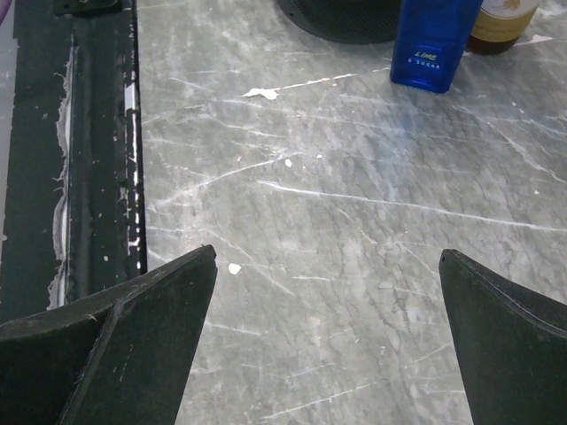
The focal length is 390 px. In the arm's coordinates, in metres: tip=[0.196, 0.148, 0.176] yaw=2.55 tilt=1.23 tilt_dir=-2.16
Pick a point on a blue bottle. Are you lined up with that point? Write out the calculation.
Blue bottle: pixel (436, 21)
Going straight down, the gripper lands at: (335, 309)
Error right in the picture ≈ 0.082 m
Error up in the picture ≈ 0.214 m
Picture right, in the arm's axes = (cos(yaw), sin(yaw)) = (cos(2.55), sin(2.55)) = (-0.830, 0.558)
Picture up, in the arm's axes = (-sin(yaw), cos(yaw)) = (-0.558, -0.830)
Move = error right × picture right + error up × picture up = 0.082 × (-0.830, 0.558) + 0.214 × (-0.558, -0.830) = (-0.187, -0.132) m
New position = tip + move = (0.196, 0.148) + (-0.187, -0.132) = (0.009, 0.016) m
Distance to move = √((-0.187)² + (-0.132)²) = 0.229 m
Lined up (within 0.02 m)? 0.229 ≥ 0.02, so no
